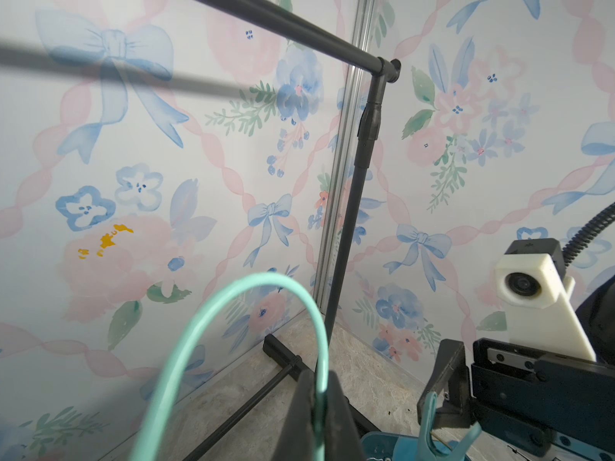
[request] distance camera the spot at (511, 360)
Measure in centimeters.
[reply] 20.1 cm
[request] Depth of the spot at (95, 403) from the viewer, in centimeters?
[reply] 47.7 cm
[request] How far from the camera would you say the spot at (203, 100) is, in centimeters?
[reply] 44.9 cm
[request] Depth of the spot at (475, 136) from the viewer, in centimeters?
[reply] 55.4 cm
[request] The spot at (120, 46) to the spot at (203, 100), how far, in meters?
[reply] 0.121 m
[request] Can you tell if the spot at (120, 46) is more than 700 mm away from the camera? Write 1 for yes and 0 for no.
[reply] 0
